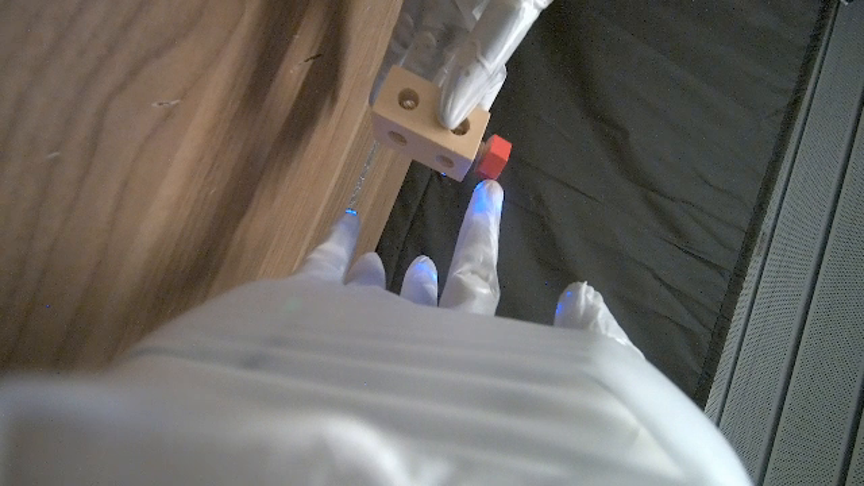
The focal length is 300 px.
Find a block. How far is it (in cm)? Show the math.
Position in the image: (429, 124)
Edge pixels: (378, 98), (477, 150)
Apparent span = sqrt((477 - 378)**2 + (150 - 98)**2) = 112 px
Physical span ~ 5.9 cm
Distance = focal length * physical span / apparent span = 300 * 5.9 / 112 = 15.8 cm
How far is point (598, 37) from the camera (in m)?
0.728
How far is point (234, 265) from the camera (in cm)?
22.3
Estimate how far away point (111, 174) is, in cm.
12.4
